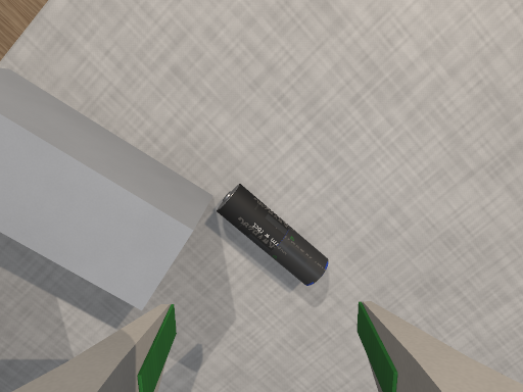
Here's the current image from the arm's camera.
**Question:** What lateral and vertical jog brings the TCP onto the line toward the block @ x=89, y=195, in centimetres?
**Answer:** 7.6 cm to the left, then 2.4 cm up

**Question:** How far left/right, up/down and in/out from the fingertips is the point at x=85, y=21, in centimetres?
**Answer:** 9.6 cm to the left, then 10.6 cm up, then 11.2 cm forward

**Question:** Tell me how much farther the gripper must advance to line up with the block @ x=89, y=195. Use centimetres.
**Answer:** around 5.4 cm

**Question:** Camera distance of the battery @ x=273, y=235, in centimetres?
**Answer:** around 19.8 cm

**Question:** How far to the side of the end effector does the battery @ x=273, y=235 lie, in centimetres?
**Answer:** 0.5 cm to the right

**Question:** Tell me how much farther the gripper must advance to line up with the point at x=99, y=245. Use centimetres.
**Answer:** around 5.4 cm

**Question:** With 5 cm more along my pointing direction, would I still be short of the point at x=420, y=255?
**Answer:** yes

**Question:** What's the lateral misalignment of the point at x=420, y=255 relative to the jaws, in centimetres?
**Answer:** 9.8 cm to the right

